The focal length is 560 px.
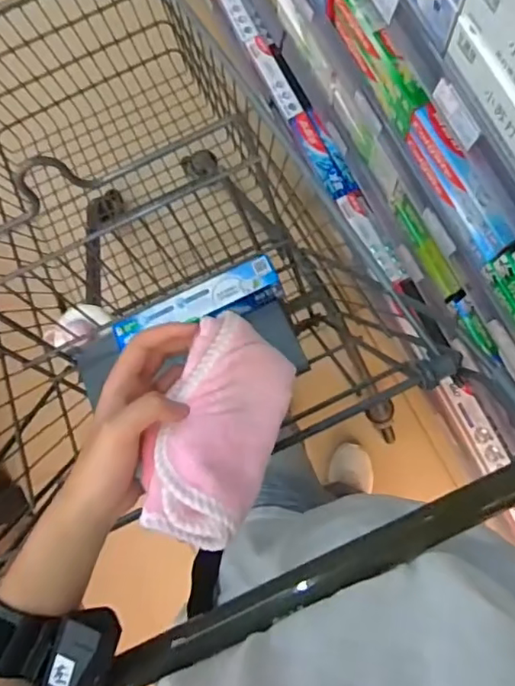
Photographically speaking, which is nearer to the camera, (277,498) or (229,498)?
(229,498)

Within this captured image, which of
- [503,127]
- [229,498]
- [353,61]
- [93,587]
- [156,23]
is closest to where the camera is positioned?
[229,498]

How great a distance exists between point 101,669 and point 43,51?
86.2cm

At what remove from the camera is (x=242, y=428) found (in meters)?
0.382

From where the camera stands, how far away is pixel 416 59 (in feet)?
1.947

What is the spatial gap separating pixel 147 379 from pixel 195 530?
0.393 feet

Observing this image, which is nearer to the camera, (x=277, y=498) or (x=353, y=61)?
(x=277, y=498)

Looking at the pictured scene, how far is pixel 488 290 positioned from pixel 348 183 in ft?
1.677

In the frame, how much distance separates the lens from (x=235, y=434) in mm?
376

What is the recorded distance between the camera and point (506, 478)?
0.378m

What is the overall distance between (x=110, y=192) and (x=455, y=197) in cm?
58.9

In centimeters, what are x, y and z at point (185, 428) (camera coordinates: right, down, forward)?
(-4.5, 5.5, 36.6)

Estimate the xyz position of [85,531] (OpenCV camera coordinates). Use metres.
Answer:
(-0.111, 0.123, 0.380)

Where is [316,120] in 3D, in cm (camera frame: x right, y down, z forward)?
(12.4, -46.6, 114.8)

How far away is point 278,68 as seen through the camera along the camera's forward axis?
1.201m

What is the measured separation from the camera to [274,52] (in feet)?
3.894

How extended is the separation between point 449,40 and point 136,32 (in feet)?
1.885

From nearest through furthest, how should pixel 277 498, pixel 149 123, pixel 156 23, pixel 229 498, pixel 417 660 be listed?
pixel 417 660, pixel 229 498, pixel 277 498, pixel 156 23, pixel 149 123

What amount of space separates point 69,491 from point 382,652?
0.701 ft

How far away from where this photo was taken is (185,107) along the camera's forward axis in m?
0.999

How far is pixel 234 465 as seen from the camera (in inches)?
14.26

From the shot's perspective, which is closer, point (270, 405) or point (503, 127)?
point (270, 405)

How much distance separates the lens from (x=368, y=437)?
50.69 inches
